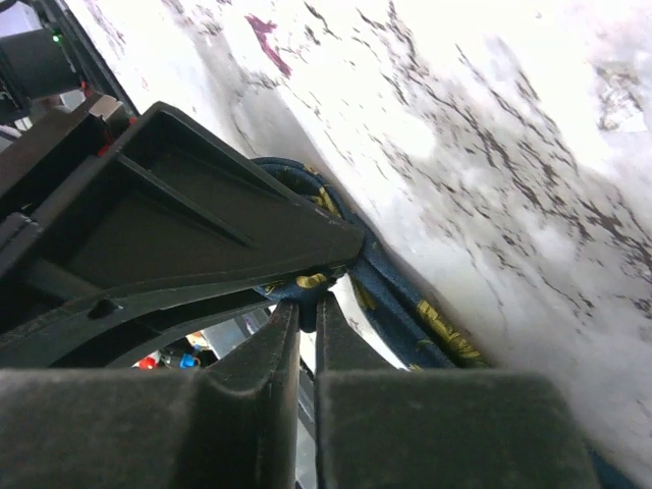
what is distance of the point at x=201, y=137 to the camera I'd estimate 0.131 m.
what is distance of the point at x=312, y=229 to the camera I'd estimate 0.137 m.
what is distance of the point at x=346, y=247 to the camera I'd estimate 0.138 m.
what is distance of the point at x=363, y=48 to the camera I'd estimate 0.105 m.
